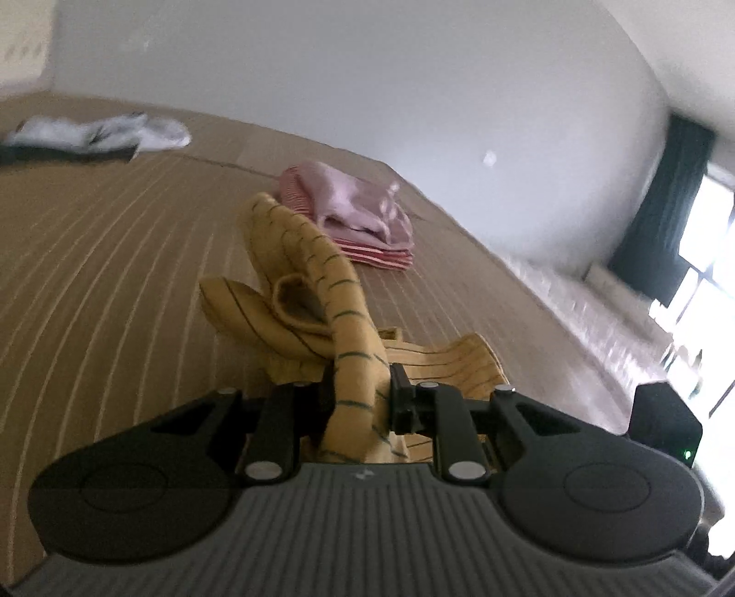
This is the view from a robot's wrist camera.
Q1. Tell which is farther away: point (508, 228) or the brown striped bedcover at (115, 276).
A1. Point (508, 228)

Q2. Tell which is farther away: point (388, 107) or point (630, 142).
A2. Point (630, 142)

Q3. Tell which is farther away: point (485, 163) or point (448, 423).
A3. Point (485, 163)

Q4. Measure point (388, 107) to the brown striped bedcover at (115, 276), straight line. (Unit: feet)
A4. ~5.3 ft

Q5. Tell me the distance from the viewpoint to point (608, 284). (Unit: feet)
A5. ~8.3 ft

Q6. How far does the camera sit from point (574, 278)? (Unit: feet)
A6. ~8.8 ft

Q7. Say how far point (630, 142) is from point (608, 284). (Unit: feet)
A7. ~4.2 ft

